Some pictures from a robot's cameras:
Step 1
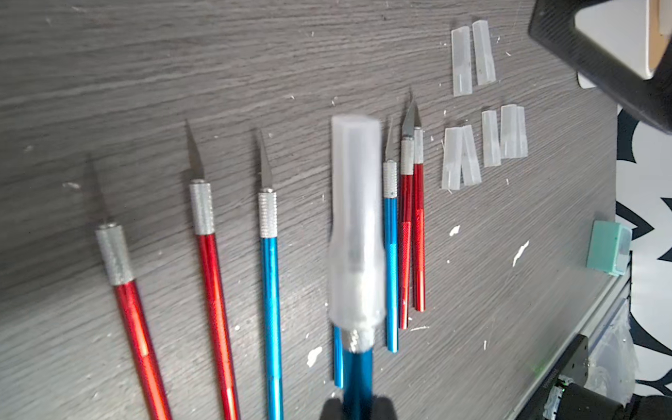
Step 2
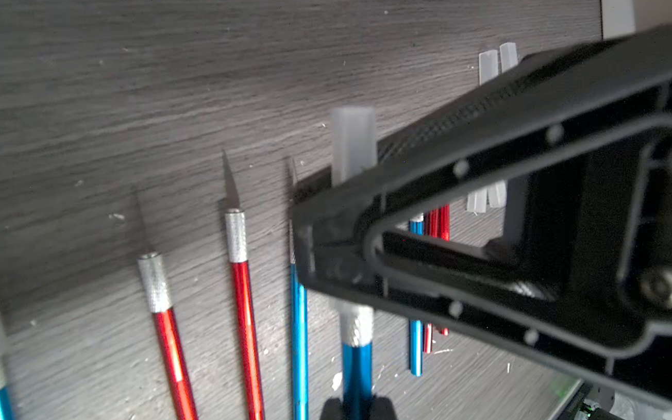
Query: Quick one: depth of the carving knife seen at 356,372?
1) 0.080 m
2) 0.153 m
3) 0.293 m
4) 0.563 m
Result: 1
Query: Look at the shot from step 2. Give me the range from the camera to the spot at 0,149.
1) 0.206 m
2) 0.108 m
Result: 2
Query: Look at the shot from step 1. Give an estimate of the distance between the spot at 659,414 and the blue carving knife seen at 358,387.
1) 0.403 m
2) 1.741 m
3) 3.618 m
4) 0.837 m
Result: 1
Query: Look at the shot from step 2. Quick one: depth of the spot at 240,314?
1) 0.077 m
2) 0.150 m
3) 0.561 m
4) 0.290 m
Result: 2
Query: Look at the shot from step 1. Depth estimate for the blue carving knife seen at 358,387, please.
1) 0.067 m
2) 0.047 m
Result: 1
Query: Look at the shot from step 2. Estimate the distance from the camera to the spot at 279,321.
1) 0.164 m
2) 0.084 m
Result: 1
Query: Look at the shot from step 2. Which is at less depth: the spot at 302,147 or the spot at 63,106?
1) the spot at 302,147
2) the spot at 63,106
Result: 2
